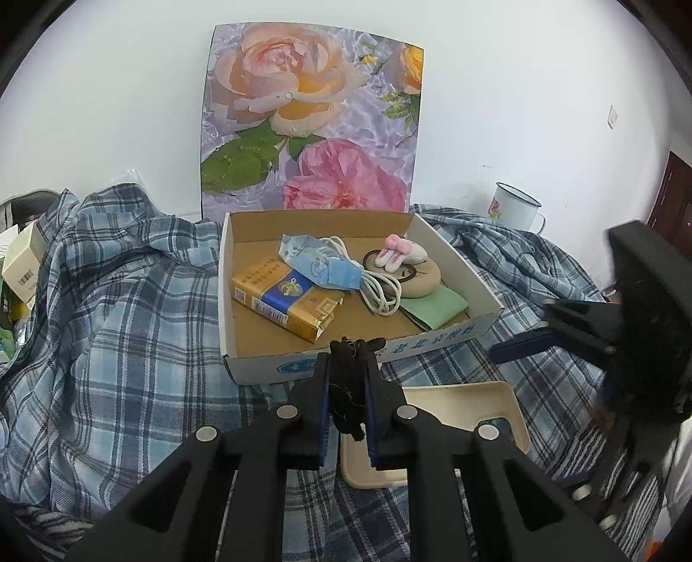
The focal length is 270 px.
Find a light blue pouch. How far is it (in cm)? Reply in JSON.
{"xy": [303, 252], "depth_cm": 23.0}
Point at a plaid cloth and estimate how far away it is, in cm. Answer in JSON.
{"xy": [145, 260], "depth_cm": 23.2}
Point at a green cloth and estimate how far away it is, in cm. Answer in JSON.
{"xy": [436, 309], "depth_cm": 24.3}
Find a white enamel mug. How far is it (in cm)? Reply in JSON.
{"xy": [515, 209], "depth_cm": 40.6}
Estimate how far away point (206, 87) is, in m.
0.219
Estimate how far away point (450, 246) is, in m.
0.284
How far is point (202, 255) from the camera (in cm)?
24.0
